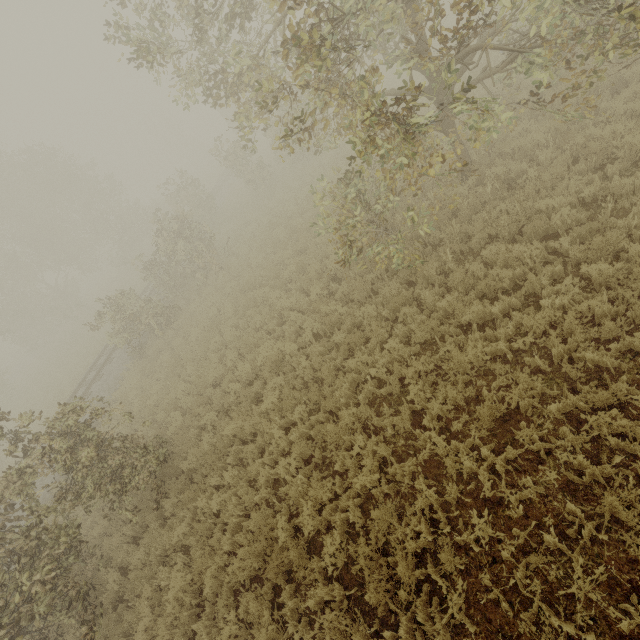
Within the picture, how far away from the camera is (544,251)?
6852 mm

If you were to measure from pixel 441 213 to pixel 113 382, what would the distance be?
647 inches

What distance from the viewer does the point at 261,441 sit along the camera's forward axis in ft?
26.6

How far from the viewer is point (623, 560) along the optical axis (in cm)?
388

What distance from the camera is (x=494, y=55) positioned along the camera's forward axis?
1395 centimetres

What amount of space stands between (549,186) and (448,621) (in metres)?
8.97

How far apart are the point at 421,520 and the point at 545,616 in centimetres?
166

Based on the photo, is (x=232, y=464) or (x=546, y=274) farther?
(x=232, y=464)

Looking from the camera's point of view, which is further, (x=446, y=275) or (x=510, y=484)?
(x=446, y=275)

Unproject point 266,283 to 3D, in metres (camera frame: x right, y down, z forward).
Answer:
(-2.15, -1.47, 12.86)

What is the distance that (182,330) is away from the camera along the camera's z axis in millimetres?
15086

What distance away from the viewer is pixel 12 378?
108 feet

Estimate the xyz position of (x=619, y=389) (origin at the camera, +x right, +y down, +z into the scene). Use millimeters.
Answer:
(4431, 1028, 4734)

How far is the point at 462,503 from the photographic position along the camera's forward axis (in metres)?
5.15

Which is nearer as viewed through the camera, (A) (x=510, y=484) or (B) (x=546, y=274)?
(A) (x=510, y=484)

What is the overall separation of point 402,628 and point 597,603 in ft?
7.92

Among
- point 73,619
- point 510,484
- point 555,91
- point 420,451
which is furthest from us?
point 555,91

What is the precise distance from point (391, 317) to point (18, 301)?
30667 millimetres

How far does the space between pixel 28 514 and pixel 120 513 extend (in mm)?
1849

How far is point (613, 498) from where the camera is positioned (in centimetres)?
384

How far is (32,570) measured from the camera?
6.36m

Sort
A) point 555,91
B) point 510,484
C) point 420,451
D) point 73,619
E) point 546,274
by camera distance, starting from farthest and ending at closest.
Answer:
point 555,91, point 73,619, point 546,274, point 420,451, point 510,484
